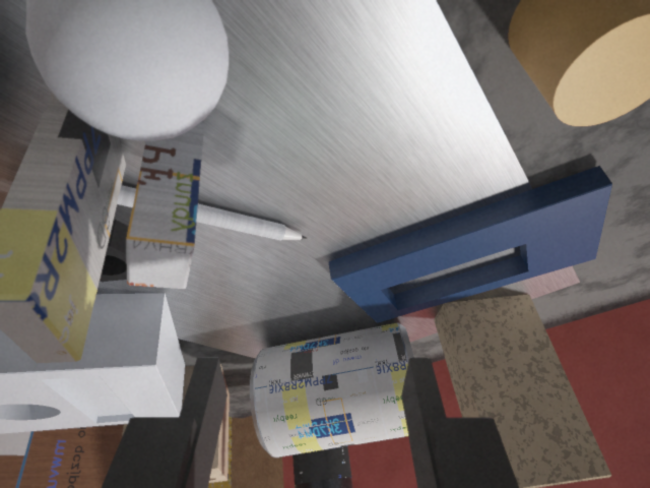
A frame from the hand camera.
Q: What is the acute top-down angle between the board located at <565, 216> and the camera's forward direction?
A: approximately 69 degrees
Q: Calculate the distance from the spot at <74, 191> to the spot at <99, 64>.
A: approximately 1.3 in
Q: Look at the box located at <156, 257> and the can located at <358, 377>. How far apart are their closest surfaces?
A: approximately 6.2 in
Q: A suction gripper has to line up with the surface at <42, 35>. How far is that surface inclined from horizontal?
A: approximately 50 degrees
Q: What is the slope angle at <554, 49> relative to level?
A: approximately 90 degrees
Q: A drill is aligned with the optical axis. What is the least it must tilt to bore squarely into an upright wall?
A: approximately 34 degrees
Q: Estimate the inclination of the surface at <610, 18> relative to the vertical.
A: approximately 0 degrees
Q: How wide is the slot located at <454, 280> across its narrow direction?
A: approximately 1.3 in
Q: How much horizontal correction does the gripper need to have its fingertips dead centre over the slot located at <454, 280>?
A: approximately 4.1 in
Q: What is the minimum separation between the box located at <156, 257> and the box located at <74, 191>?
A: approximately 0.3 in
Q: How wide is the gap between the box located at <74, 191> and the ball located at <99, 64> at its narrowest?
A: approximately 0.2 in
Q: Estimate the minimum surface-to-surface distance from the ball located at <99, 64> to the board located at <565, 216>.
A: approximately 4.7 in
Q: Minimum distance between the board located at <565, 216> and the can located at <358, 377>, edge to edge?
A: approximately 0.5 in
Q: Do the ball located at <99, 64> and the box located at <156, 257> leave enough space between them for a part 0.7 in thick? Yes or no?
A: no
